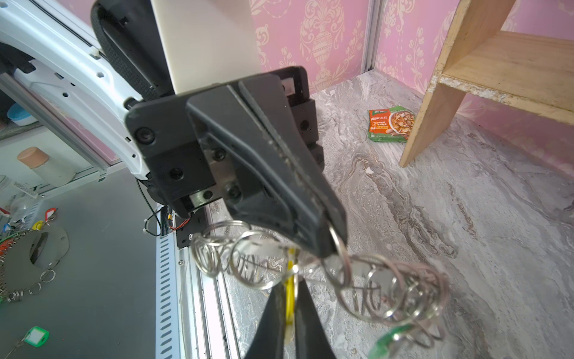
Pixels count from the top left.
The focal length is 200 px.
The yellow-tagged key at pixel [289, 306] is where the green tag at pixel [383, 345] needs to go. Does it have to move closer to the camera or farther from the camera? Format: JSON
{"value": "closer"}
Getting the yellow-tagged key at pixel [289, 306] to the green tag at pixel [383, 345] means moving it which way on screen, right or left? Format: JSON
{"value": "right"}
